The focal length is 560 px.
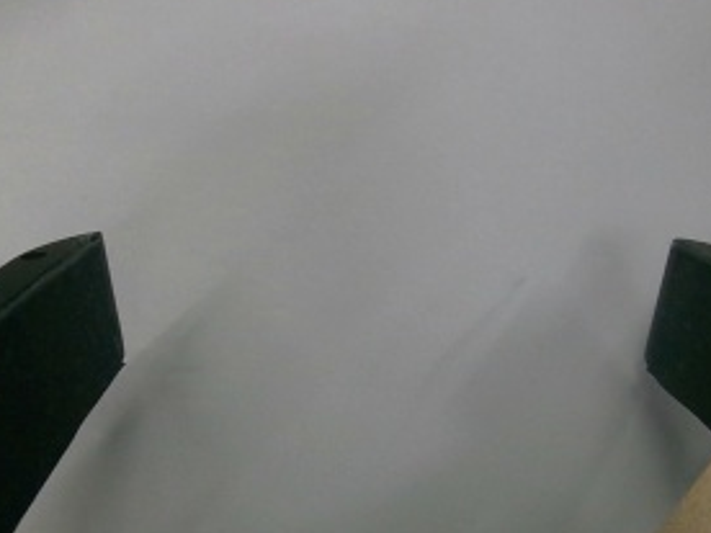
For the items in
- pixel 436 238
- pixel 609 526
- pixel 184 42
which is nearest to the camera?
pixel 609 526

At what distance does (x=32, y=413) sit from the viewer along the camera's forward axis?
0.065 meters

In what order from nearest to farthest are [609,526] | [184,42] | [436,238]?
[609,526]
[436,238]
[184,42]

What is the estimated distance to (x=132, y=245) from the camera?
11.8cm

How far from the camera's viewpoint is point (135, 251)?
118 millimetres

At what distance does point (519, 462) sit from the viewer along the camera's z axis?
3.91 inches

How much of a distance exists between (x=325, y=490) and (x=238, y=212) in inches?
2.35

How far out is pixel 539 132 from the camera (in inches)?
5.00

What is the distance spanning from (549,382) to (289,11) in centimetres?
10.9

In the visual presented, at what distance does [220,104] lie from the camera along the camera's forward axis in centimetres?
13.3

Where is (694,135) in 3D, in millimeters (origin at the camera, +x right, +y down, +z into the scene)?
(76, -29, 126)

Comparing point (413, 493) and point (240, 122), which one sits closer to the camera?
point (413, 493)

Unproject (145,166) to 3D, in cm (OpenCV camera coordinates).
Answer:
(-4.8, -2.3, 12.6)

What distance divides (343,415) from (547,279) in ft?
0.160

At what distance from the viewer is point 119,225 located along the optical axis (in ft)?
0.395

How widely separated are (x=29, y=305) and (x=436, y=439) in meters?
0.070

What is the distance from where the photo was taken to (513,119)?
12.9cm

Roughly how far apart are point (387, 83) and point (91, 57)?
7.5 cm

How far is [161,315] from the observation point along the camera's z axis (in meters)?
0.112

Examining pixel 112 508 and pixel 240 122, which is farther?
pixel 240 122

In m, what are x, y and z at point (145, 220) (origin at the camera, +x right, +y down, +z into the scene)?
(-0.046, -0.010, 0.121)

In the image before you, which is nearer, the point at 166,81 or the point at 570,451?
the point at 570,451

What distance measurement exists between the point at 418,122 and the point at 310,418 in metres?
0.070
